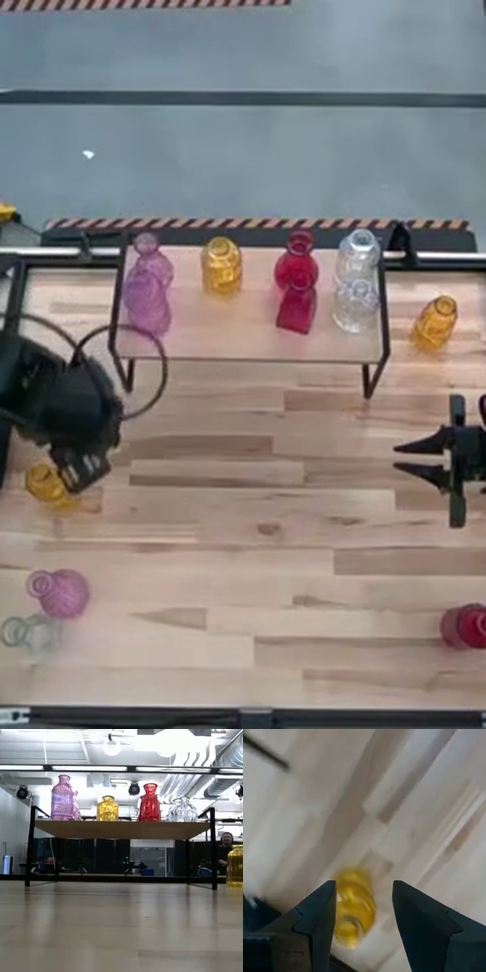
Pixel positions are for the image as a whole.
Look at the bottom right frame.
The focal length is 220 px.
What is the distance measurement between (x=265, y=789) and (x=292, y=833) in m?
0.074

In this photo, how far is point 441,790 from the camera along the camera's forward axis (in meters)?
0.309

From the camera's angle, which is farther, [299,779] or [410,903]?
[299,779]

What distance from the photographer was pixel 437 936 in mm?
66

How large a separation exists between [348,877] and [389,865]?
62 mm

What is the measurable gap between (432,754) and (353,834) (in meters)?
0.150

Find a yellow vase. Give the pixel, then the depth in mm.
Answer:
(353, 907), 264 mm

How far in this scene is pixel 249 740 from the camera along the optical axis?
289mm

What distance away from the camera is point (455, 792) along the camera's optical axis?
310mm

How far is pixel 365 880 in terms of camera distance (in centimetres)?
32.7

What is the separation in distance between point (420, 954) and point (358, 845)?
9.72 inches

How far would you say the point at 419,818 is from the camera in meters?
0.315

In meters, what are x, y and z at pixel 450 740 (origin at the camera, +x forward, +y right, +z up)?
(0.298, 0.113, 0.146)

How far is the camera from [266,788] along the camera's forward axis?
0.988 ft

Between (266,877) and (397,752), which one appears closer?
(397,752)

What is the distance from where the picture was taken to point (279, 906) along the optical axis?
1.094 ft

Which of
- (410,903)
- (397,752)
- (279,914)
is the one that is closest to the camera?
(410,903)

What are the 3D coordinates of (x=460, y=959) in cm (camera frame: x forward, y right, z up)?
(5.6, 2.4, -2.7)
